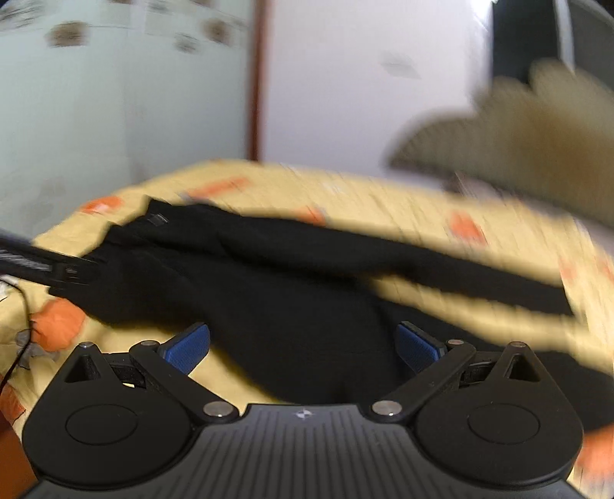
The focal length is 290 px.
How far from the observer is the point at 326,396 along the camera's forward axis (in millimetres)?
198

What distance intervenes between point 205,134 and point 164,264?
1.142 m

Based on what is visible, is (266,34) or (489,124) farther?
(266,34)

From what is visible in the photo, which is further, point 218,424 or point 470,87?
point 470,87

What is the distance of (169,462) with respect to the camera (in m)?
0.039

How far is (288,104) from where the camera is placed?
1442 mm

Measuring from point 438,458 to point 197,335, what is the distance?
9.8 centimetres

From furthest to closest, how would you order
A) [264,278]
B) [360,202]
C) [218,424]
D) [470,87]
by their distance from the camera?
1. [470,87]
2. [360,202]
3. [264,278]
4. [218,424]

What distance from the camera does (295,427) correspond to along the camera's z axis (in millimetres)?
52

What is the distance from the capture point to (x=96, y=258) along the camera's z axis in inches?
11.82

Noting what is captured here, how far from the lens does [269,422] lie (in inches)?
2.10

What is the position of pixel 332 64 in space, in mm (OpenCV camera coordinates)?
(151, -1011, 1257)

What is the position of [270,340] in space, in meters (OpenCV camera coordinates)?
(-0.030, 0.073, 0.244)

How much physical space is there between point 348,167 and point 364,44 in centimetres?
69.6

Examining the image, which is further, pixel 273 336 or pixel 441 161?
pixel 441 161

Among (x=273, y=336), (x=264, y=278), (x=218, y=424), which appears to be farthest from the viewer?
(x=264, y=278)

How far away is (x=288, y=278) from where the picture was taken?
0.328 m

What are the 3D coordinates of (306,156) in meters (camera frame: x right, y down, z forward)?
(0.015, -0.570, 1.547)

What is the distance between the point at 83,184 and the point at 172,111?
48.6 cm

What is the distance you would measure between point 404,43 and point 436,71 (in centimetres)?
21.9

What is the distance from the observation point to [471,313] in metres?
0.314

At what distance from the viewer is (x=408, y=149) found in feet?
4.276

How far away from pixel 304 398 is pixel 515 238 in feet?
2.098
